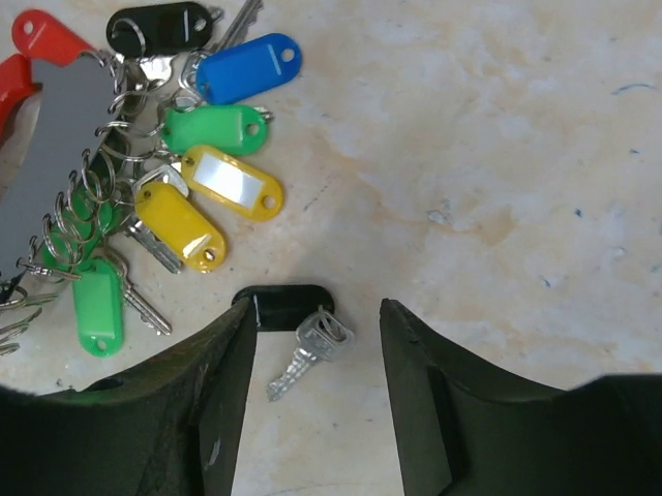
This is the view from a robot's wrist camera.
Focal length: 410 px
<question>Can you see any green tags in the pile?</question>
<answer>Yes, there are green tags in the pile.</answer>
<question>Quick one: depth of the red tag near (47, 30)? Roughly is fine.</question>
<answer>Looks like 0.18 m.</answer>
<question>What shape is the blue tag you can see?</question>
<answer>The blue tag is a flat rectangle with rounded corners and a hole at one end.</answer>
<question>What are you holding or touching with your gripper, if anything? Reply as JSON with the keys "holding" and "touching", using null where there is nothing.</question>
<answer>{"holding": null, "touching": null}</answer>
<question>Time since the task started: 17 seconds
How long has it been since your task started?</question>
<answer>It has been 17 seconds since my task started.</answer>
